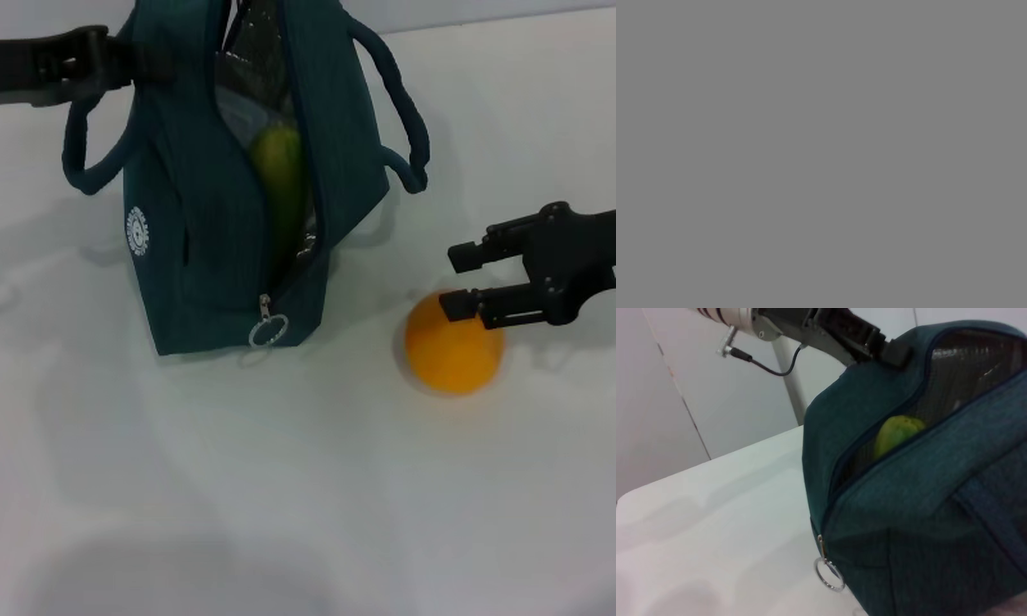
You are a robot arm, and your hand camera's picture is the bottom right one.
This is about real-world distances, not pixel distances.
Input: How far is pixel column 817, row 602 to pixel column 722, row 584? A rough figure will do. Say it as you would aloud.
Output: twelve centimetres
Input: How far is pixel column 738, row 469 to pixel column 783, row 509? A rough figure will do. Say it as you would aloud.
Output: twenty centimetres
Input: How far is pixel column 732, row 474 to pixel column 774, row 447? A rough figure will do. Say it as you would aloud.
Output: eleven centimetres
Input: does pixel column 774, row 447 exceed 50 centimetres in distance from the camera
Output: yep
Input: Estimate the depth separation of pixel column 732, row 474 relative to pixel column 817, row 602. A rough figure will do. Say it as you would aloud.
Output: thirty-one centimetres
